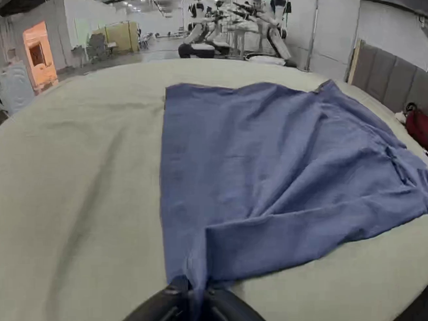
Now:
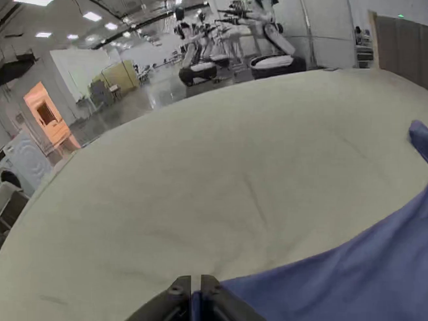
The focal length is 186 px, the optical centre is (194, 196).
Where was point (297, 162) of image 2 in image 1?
[240, 85]
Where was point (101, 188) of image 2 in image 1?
[105, 86]
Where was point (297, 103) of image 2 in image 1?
[260, 72]
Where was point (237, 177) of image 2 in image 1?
[202, 83]
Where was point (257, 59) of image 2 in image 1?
[253, 54]
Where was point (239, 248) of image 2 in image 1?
[194, 98]
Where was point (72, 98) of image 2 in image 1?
[69, 44]
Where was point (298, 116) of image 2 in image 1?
[255, 75]
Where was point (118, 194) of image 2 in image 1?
[120, 86]
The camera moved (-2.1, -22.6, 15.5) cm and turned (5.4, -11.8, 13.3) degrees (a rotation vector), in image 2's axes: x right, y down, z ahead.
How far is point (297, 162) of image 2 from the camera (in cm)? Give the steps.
Same point in image 1: (240, 85)
Lens distortion: too large to triangulate
Depth by eye ~ 26.5 cm
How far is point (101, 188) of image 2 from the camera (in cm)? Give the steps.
Same point in image 1: (105, 86)
Lens distortion: too large to triangulate
Depth by eye ~ 42.0 cm
